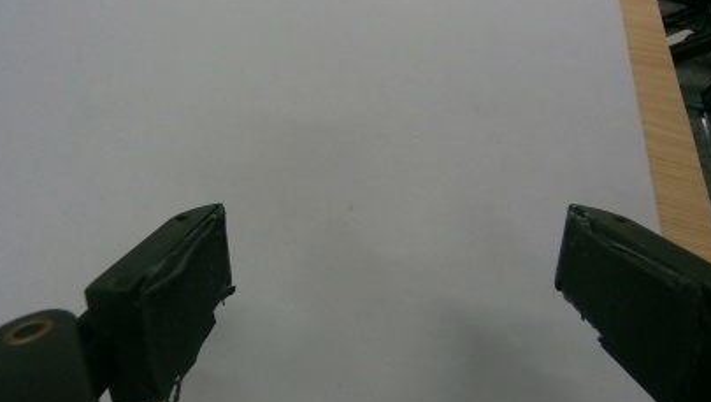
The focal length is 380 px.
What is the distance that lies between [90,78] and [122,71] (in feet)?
0.04

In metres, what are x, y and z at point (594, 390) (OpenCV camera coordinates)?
(0.074, 0.059, 0.117)

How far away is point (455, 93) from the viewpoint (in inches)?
7.07

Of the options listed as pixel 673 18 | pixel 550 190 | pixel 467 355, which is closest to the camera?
pixel 467 355

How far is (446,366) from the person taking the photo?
0.12 metres

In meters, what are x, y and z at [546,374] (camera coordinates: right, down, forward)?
(0.060, 0.055, 0.119)

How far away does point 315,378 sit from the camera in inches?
4.49

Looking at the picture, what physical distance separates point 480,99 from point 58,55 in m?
0.20

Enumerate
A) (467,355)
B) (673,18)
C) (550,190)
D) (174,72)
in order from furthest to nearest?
(673,18), (174,72), (550,190), (467,355)

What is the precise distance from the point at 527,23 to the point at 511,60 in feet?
0.11

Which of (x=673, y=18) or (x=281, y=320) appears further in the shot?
(x=673, y=18)

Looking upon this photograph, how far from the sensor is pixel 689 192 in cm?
17.1

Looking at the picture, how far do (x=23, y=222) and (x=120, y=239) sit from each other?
0.117 ft

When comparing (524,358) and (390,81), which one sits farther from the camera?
(390,81)

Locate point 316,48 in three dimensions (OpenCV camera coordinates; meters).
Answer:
(-0.019, -0.077, 0.191)

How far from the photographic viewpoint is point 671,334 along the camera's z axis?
0.06 m

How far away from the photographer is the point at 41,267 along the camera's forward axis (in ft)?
0.41

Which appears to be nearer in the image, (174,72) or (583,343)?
(583,343)

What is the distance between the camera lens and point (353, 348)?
0.12 meters

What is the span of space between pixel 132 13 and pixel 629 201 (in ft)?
0.83

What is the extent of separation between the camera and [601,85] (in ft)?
0.61

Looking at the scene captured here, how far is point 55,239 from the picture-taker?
5.18 inches

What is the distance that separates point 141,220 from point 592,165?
18.2 cm
